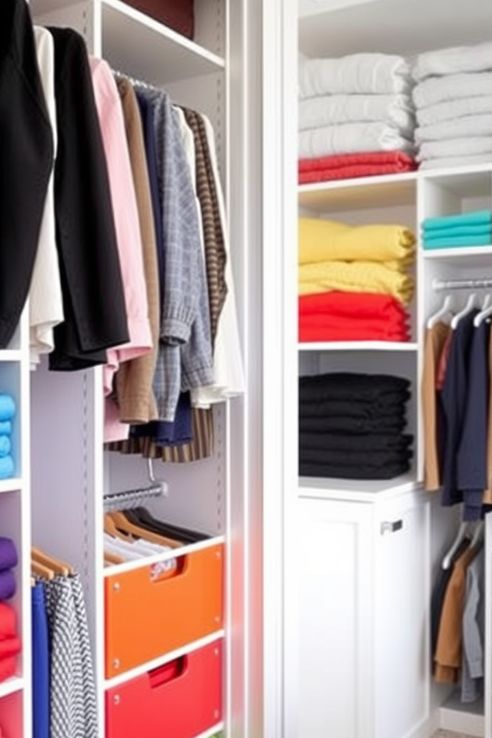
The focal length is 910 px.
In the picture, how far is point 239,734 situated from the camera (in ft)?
7.37

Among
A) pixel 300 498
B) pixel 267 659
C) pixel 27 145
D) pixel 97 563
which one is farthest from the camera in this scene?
pixel 300 498

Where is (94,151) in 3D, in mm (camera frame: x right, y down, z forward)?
(-282, -405, 1710)

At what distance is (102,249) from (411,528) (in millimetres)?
1737

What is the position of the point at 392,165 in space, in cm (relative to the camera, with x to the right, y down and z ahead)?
(50, -70, 317)

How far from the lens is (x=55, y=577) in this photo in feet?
5.77

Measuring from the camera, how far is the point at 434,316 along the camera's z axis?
320 centimetres

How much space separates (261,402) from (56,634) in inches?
30.9

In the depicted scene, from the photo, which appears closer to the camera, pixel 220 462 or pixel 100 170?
pixel 100 170

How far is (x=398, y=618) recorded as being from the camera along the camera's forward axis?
2.93 metres

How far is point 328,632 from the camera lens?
283 cm

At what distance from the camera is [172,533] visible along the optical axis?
2.25m

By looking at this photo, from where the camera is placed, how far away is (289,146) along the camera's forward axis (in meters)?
2.32

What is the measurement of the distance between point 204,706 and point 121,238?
1147 millimetres

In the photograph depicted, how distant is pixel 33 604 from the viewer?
1667mm

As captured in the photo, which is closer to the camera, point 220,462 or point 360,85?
point 220,462

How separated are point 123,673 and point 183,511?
51 centimetres

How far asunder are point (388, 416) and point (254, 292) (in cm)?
102

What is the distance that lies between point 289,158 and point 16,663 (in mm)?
1377

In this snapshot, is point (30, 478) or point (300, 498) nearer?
point (30, 478)

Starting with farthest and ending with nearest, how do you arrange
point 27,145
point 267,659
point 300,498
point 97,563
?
point 300,498
point 267,659
point 97,563
point 27,145

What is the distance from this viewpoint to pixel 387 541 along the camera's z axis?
285 cm

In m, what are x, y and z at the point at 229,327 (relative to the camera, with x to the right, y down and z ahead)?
(-0.04, -0.10, 2.13)
